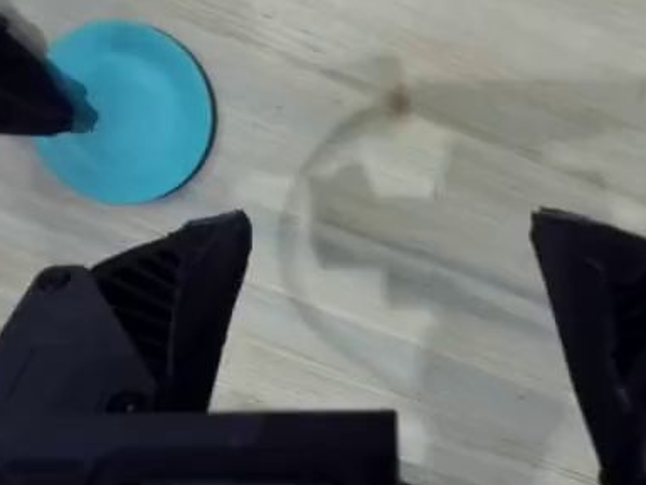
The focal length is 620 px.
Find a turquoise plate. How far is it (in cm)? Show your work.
Position in the image: (130, 110)
Edge pixels: (115, 202), (141, 23)
Span in pixels = √((141 − 115)² + (202 − 23)²) = 181 px
True span ≈ 11.4 cm
Distance from the camera = focal length × true span / span in pixels = 620 × 11.4 / 181 = 39.0 cm
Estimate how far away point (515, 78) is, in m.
0.40
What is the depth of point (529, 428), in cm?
43.0
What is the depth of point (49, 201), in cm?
40.4
